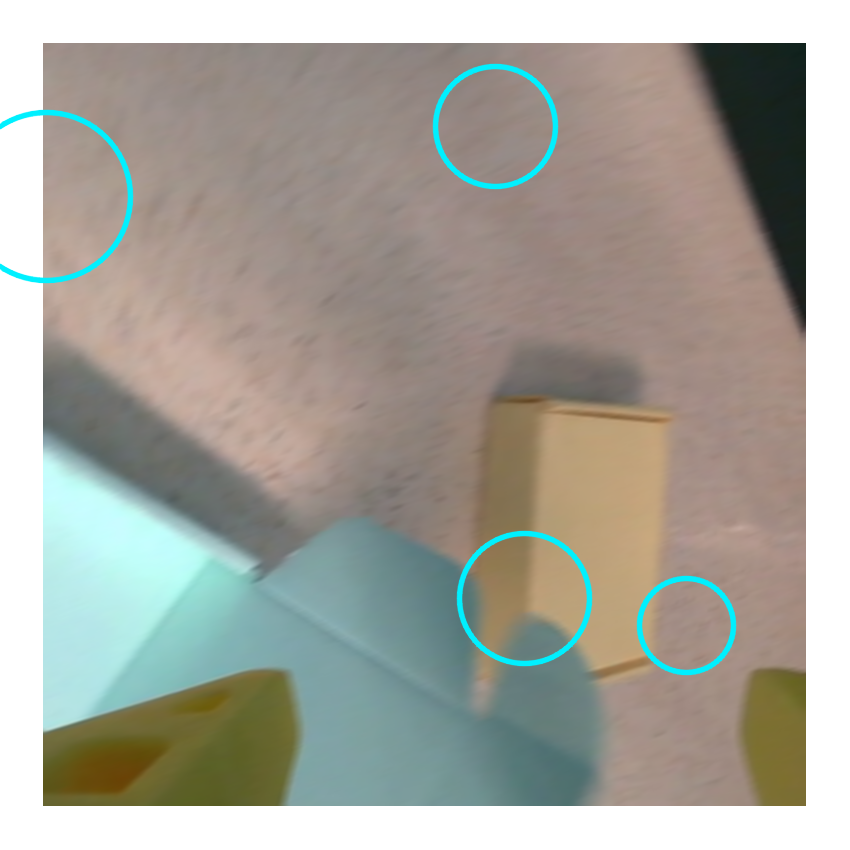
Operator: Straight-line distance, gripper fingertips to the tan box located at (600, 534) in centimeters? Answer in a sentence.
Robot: The Euclidean distance from the gripper fingertips to the tan box located at (600, 534) is 26.8cm.
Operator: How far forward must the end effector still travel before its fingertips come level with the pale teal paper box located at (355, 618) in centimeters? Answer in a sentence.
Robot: Ignoring sideways offset, the pale teal paper box located at (355, 618) is ahead of the fingertips along the approach axis by 9.8cm.
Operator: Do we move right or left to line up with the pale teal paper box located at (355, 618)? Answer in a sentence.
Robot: Aligning the TCP with the pale teal paper box located at (355, 618) requires a shift to the left.
